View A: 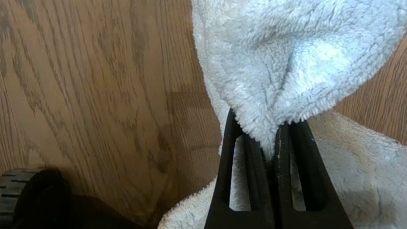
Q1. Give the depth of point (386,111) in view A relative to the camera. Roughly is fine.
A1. 461mm

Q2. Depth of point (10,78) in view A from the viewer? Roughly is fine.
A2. 522mm

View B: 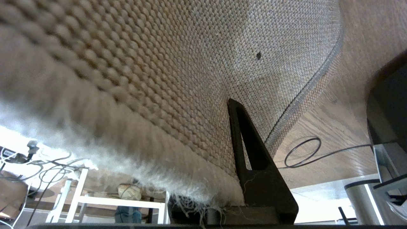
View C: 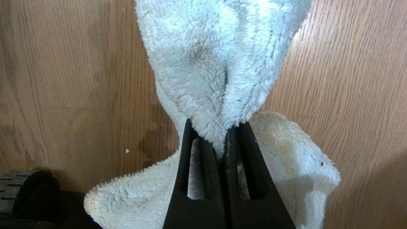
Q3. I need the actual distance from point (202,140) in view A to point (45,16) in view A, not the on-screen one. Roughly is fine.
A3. 275mm

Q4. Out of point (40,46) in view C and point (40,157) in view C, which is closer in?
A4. point (40,46) in view C

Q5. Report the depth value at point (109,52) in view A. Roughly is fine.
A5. 483mm

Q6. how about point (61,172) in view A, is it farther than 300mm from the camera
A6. yes

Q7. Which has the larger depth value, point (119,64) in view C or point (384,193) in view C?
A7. point (384,193) in view C

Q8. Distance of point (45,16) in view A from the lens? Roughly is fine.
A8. 479mm

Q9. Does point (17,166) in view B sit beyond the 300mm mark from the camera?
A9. yes

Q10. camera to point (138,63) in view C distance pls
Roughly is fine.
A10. 461mm

